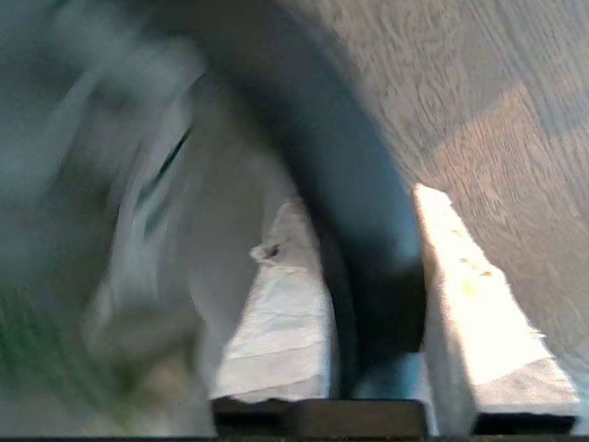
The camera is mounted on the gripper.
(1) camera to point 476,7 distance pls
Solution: Roughly 40.8 centimetres.
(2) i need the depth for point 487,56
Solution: Close to 42.4 centimetres.
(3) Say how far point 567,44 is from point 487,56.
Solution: Somewhere around 9.3 centimetres.
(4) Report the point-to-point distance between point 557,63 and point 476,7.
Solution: About 11.3 centimetres.
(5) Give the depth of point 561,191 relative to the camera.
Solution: I'd say 48.4 centimetres.
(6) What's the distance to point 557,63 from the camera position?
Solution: About 43.1 centimetres from the camera.
